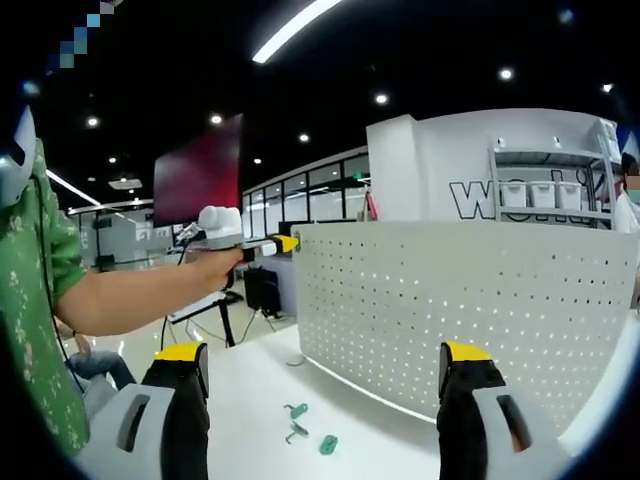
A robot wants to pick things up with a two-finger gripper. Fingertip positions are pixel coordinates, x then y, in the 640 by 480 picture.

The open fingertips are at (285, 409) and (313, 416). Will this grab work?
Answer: Yes

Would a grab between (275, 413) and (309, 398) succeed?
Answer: No

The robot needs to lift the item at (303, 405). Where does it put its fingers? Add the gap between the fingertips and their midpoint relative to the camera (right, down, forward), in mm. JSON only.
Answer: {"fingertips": [[282, 420], [316, 404]], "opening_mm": 84, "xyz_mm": [-48, 334, 329]}

